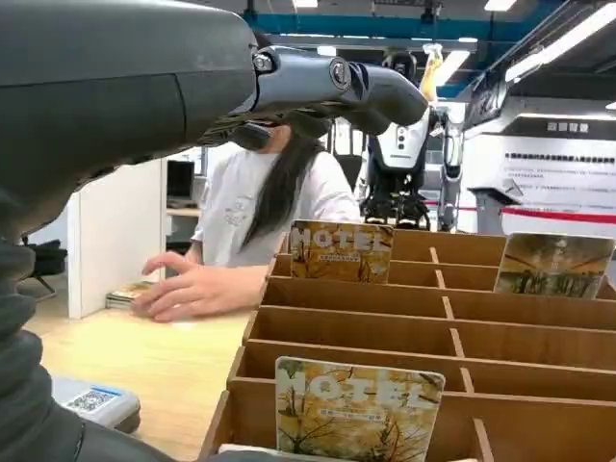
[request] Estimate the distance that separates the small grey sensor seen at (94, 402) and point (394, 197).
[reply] 6.3 feet
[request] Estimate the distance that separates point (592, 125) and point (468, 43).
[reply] 8.1 feet
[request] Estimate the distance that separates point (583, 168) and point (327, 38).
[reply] 11.7 feet
